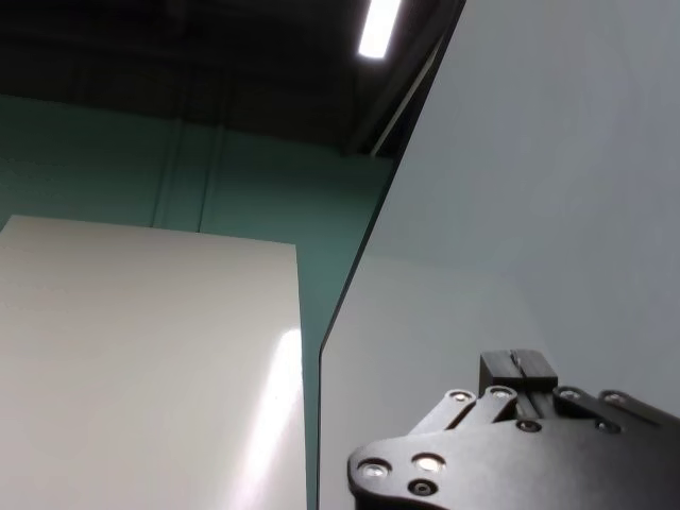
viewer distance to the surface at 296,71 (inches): 100.4
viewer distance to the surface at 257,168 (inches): 90.1
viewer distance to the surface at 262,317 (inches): 68.0
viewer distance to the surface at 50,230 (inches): 73.0
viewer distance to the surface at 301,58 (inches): 101.5
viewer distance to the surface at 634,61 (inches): 11.0
